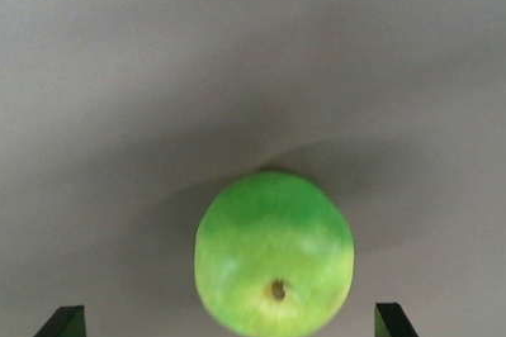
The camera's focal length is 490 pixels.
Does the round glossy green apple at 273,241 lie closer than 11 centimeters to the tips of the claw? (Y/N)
Y
